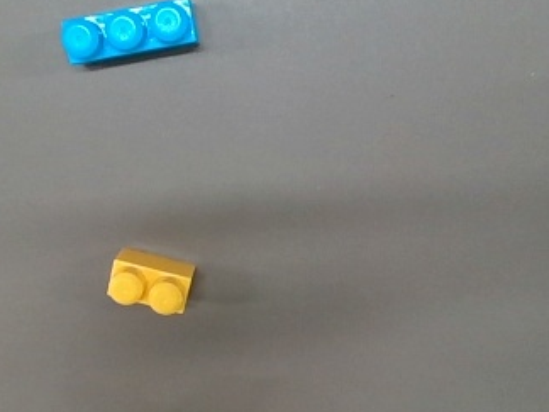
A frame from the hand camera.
**Question:** For a 0.015 metres opening, is the blue brick narrow enough?
(1) Yes
(2) No
**Answer:** 2

**Question:** What does the small orange-yellow two-stud plastic block measure lengthwise?
(1) 0.131 metres
(2) 0.029 metres
(3) 0.014 metres
(4) 0.062 metres
**Answer:** 4

**Question:** The blue brick — how long is it?
(1) 0.025 metres
(2) 0.048 metres
(3) 0.093 metres
(4) 0.013 metres
**Answer:** 3

**Question:** Depth of the blue brick from the viewer?
(1) 0.207 metres
(2) 2.176 metres
(3) 0.454 metres
(4) 0.994 metres
**Answer:** 3

**Question:** Please tell me the depth of the small orange-yellow two-stud plastic block as seen from the camera.
(1) 0.255 metres
(2) 0.508 metres
**Answer:** 2

